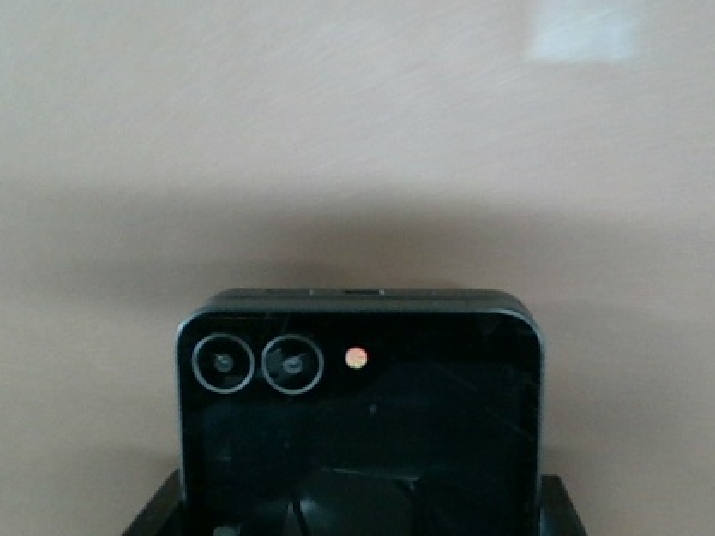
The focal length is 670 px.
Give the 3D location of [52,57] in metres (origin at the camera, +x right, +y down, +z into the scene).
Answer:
(-0.075, -0.052, 0.168)

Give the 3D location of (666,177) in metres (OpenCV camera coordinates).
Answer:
(0.077, -0.023, 0.159)

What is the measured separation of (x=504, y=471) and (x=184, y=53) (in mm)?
122

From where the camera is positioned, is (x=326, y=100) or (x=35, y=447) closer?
(x=326, y=100)

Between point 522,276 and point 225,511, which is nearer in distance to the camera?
point 225,511

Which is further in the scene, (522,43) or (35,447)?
(35,447)

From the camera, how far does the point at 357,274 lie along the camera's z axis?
6.77 inches

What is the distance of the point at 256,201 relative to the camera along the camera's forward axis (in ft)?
0.558

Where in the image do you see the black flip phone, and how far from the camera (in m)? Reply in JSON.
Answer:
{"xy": [360, 488], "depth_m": 0.131}

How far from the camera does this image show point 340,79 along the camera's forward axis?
0.162m

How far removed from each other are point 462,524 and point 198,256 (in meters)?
0.092

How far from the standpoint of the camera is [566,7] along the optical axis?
0.506 feet

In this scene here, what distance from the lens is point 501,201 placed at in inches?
6.47

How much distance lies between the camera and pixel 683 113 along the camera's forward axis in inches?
6.14

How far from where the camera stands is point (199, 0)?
162 mm

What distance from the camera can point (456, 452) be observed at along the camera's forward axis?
12.9 centimetres

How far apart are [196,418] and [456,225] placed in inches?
3.04

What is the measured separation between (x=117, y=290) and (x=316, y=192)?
0.192 feet
